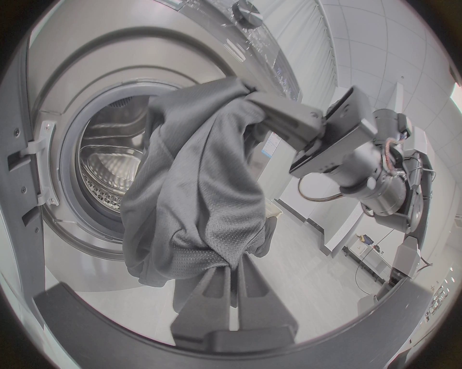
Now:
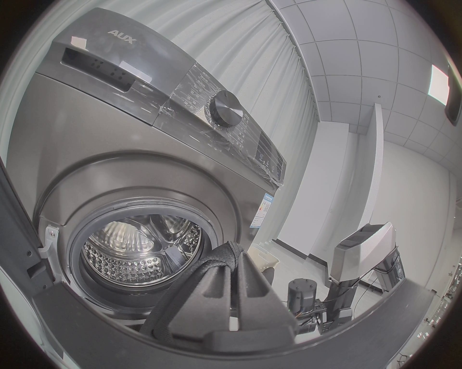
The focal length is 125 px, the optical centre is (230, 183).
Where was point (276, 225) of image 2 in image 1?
[279, 185]
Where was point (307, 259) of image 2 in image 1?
[306, 223]
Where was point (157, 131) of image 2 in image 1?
[182, 16]
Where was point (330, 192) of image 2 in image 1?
hidden
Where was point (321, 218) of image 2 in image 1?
[326, 184]
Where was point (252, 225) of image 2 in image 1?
[264, 151]
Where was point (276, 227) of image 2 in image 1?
[279, 187]
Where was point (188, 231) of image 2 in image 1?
hidden
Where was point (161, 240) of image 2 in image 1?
hidden
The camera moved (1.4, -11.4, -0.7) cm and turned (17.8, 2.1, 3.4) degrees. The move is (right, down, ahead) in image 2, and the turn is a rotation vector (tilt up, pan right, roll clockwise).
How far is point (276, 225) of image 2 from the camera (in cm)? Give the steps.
Same point in image 1: (279, 185)
Lens distortion: small
Without the rotation = (279, 185) rotated by (-17.8, -2.1, -3.4) degrees = (277, 222)
Shift in y = 222 − 225 = -3 px, too small to triangulate
Depth ≈ 204.8 cm
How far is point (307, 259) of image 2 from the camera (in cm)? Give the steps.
Same point in image 1: (306, 223)
Lens distortion: too large to triangulate
Depth ≈ 189.4 cm
